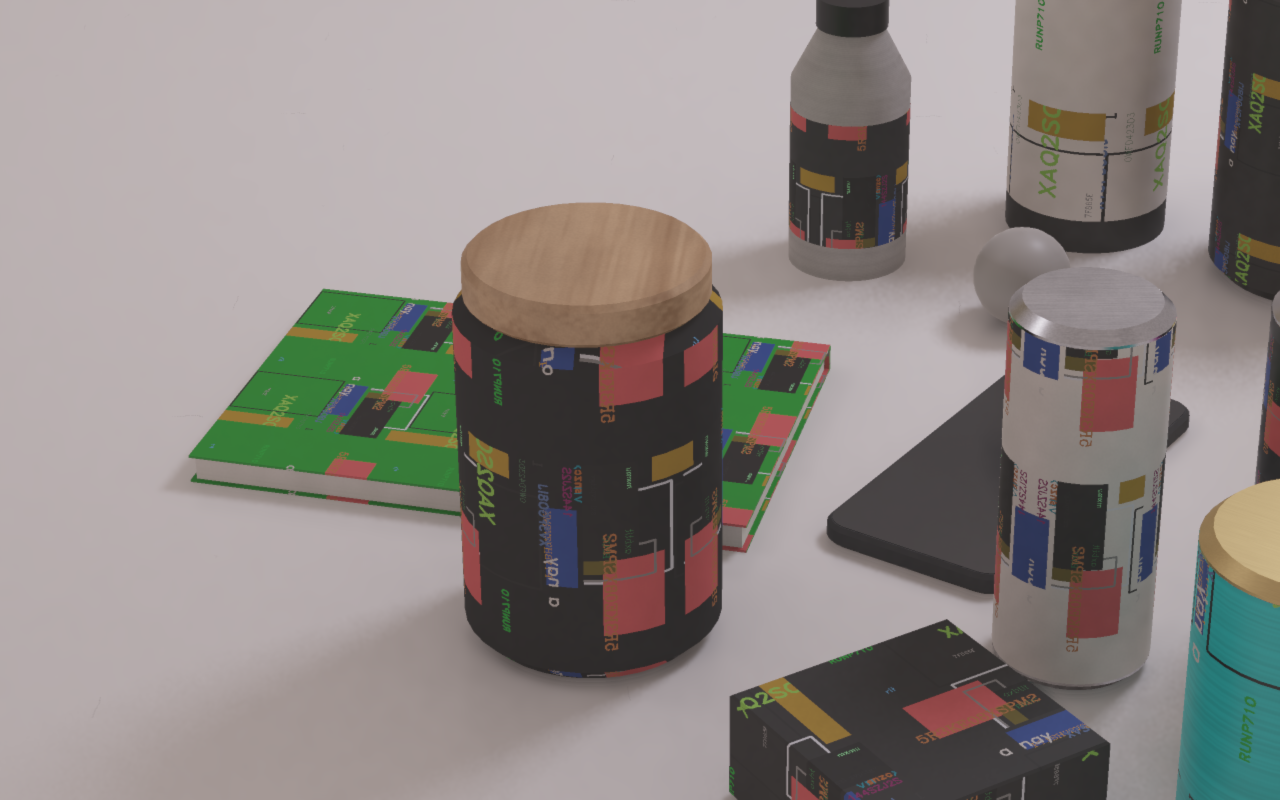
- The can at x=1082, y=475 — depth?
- 97.6 cm.
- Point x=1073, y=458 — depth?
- 97.4 cm.
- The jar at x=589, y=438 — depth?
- 97.8 cm.
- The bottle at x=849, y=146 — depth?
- 126.3 cm.
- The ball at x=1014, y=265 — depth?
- 123.1 cm.
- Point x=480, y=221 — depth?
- 134.9 cm.
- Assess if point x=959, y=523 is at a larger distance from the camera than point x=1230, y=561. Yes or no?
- Yes.
